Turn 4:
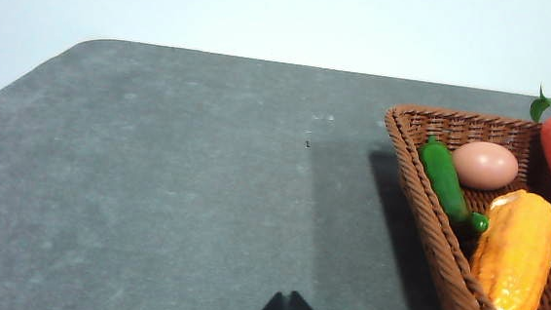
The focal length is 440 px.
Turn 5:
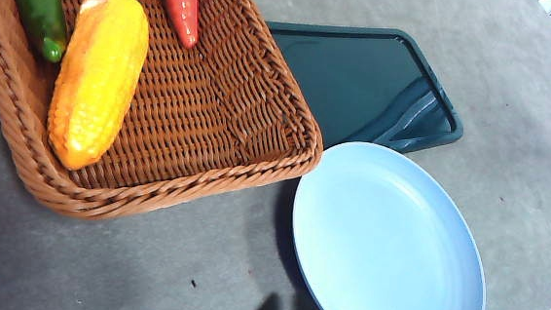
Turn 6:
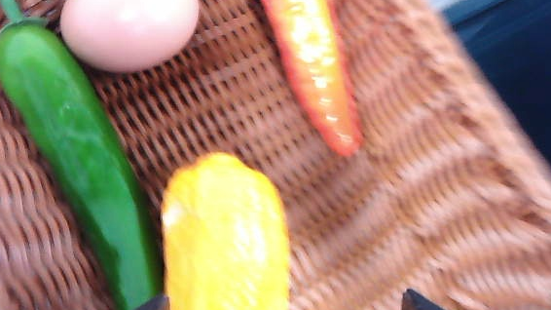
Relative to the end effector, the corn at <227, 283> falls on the left.
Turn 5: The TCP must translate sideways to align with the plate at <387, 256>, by 0.09 meters right.
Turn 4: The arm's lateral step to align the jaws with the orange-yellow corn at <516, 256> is 0.14 meters right.
